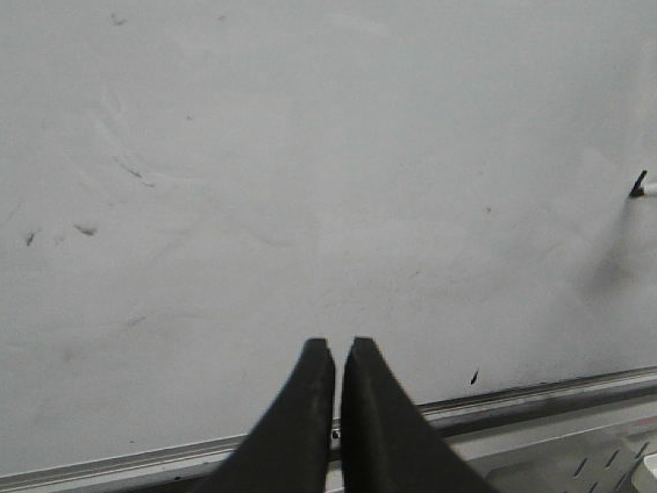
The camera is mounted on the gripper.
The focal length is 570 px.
**For this image, determine the depth of point (206,458).
(A) 288mm
(B) 924mm
(C) 516mm**
(A)

**Depth reading at point (420,141)?
(A) 237mm
(B) 701mm
(C) 408mm
(D) 1204mm**
(A)

**How much farther than point (395,392) is point (247,329) from the camera?
(A) 37mm
(B) 164mm
(C) 78mm
(D) 347mm**
(B)

**Find the depth of point (534,359).
(A) 1264mm
(B) 676mm
(C) 361mm
(D) 2365mm**
(C)

**Next, the distance between point (420,141) and point (247,329).
(A) 214mm
(B) 111mm
(C) 58mm**
(B)

**i need the depth for point (335,355)
(A) 63mm
(B) 103mm**
(B)

